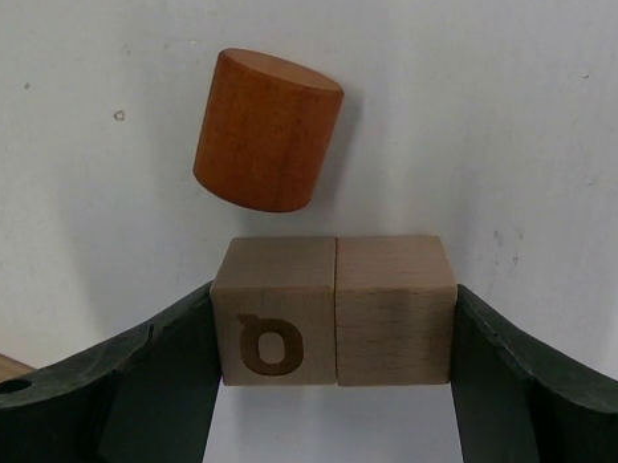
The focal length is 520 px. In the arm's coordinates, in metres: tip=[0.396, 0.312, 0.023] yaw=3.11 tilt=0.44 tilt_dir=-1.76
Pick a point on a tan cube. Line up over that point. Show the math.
Tan cube: pixel (395, 284)
Going straight down, the gripper lands at: (336, 292)
Offset right in the image ≈ 0.015 m
Offset up in the image ≈ 0.013 m
Image right, in the arm's axes = (cos(yaw), sin(yaw)) = (cos(3.11), sin(3.11)) = (-1.000, 0.032)
Image up, in the arm's axes = (-sin(yaw), cos(yaw)) = (-0.032, -1.000)
Move = offset right × image right + offset up × image up = 0.015 × (-1.000, 0.032) + 0.013 × (-0.032, -1.000) = (-0.015, -0.013) m
Target = tip + move = (0.396, 0.312) + (-0.015, -0.013) = (0.381, 0.299) m
Length of the move = √((-0.015)² + (-0.013)²) = 0.01985 m
Lined up already (within 0.02 m)? 0.01985 < 0.02, so yes
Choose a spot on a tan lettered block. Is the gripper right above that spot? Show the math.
Tan lettered block: pixel (272, 287)
Going straight down, the gripper lands at: (336, 292)
Offset right in the image ≈ -0.015 m
Offset up in the image ≈ 0.014 m
Image right, in the arm's axes = (cos(yaw), sin(yaw)) = (cos(3.11), sin(3.11)) = (-1.000, 0.032)
Image up, in the arm's axes = (-sin(yaw), cos(yaw)) = (-0.032, -1.000)
Move = offset right × image right + offset up × image up = -0.015 × (-1.000, 0.032) + 0.014 × (-0.032, -1.000) = (0.015, -0.014) m
Target = tip + move = (0.396, 0.312) + (0.015, -0.014) = (0.411, 0.298) m
Length of the move = √(0.015² + (-0.014)²) = 0.021 m
Lined up (within 0.02 m)? 0.021 ≥ 0.02, so no
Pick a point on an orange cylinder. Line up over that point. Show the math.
Orange cylinder: pixel (272, 110)
Going straight down, the gripper lands at: (336, 292)
Offset right in the image ≈ -0.013 m
Offset up in the image ≈ 0.056 m
Image right, in the arm's axes = (cos(yaw), sin(yaw)) = (cos(3.11), sin(3.11)) = (-1.000, 0.032)
Image up, in the arm's axes = (-sin(yaw), cos(yaw)) = (-0.032, -1.000)
Move = offset right × image right + offset up × image up = -0.013 × (-1.000, 0.032) + 0.056 × (-0.032, -1.000) = (0.011, -0.056) m
Target = tip + move = (0.396, 0.312) + (0.011, -0.056) = (0.407, 0.256) m
Length of the move = √(0.011² + (-0.056)²) = 0.057 m
Lined up already (within 0.02 m)? 0.057 ≥ 0.02, so no
